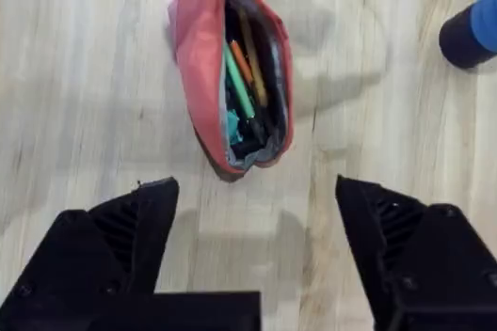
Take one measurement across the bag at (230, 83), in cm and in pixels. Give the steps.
Real size ≈ 11.1 cm
Endpoints: (185, 94), (291, 70)
Size in the image = √((291 − 185)² + (94 − 70)²) = 109 px
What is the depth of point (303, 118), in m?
0.44
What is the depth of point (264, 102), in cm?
39.1
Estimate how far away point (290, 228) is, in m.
0.42
